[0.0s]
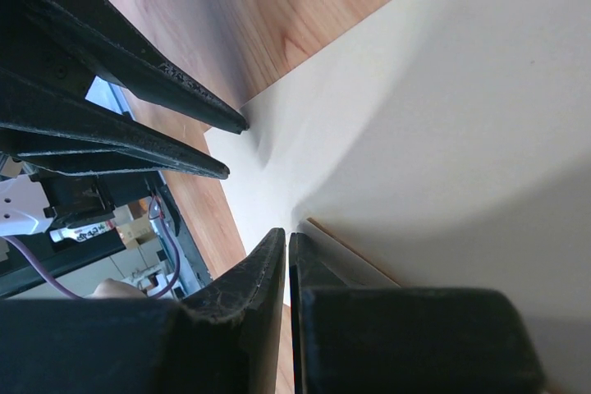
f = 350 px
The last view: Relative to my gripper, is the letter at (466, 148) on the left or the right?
Pretty sure it's right.

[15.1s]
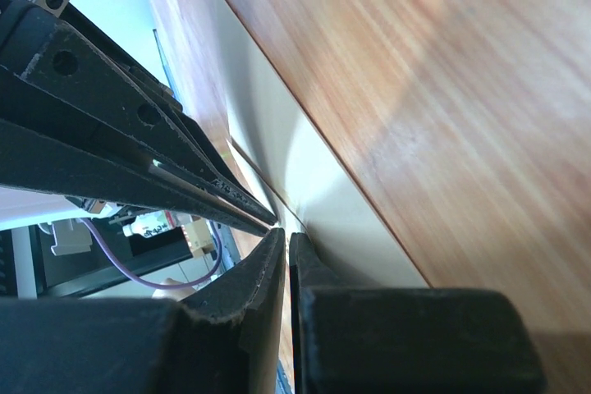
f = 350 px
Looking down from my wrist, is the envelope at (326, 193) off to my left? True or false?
False

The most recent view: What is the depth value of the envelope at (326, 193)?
Somewhere near 11 cm.

